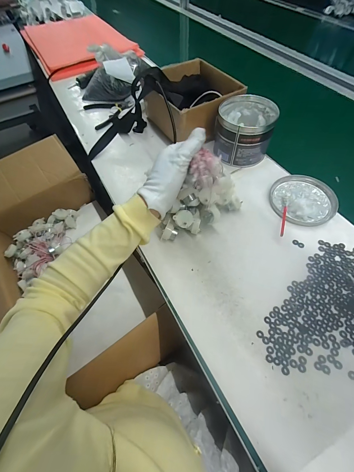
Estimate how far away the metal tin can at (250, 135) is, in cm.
51.7
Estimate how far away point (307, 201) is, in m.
0.450
